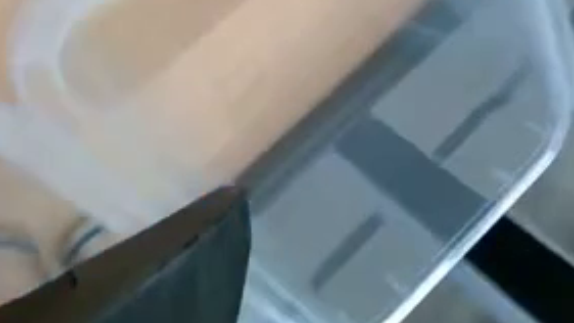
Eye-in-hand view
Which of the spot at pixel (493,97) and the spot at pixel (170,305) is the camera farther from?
The spot at pixel (493,97)
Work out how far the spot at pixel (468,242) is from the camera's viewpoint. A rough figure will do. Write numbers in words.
Thirty-six centimetres
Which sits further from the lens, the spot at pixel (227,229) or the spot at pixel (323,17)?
The spot at pixel (323,17)
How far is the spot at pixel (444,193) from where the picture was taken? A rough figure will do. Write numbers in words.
Thirty-eight centimetres
